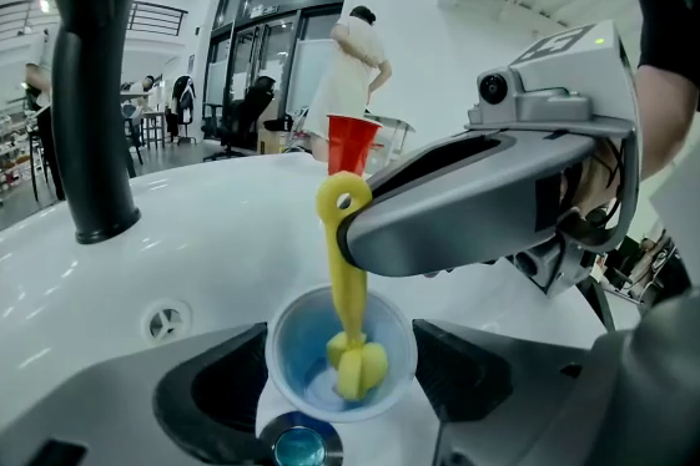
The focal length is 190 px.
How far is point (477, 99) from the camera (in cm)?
151.3
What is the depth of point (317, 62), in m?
2.301
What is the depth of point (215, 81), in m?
3.084
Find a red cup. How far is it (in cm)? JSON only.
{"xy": [351, 143], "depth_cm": 21.5}
